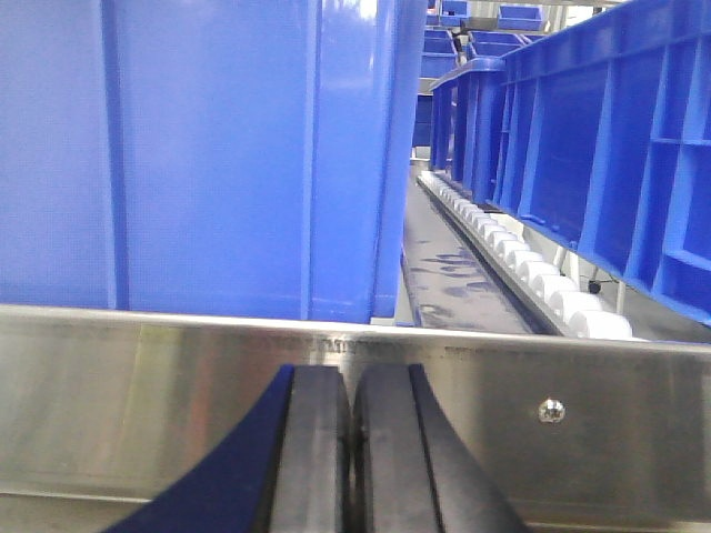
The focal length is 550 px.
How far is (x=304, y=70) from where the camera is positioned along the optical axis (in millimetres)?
186

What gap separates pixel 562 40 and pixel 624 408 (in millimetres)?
300

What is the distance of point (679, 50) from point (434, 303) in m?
0.17

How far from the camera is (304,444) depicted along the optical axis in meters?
0.08

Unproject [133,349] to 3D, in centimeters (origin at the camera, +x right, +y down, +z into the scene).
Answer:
(-8.0, 4.1, 21.1)

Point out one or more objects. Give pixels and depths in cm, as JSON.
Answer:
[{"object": "rail", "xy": [110, 401], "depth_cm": 20.9}]

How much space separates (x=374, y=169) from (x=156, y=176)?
80mm

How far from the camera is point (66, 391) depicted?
209mm

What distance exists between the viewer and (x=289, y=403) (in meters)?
0.09

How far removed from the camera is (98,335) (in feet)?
0.69

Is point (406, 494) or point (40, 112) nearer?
point (406, 494)

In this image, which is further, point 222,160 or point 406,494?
point 222,160

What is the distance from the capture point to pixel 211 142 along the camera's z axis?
0.19 metres

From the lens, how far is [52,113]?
19.1 cm

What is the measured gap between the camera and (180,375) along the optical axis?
211 mm

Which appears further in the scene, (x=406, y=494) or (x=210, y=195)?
(x=210, y=195)

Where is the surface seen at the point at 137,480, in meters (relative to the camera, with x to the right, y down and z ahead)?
(-0.078, 0.091, 0.211)

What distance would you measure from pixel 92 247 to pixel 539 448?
0.602ft
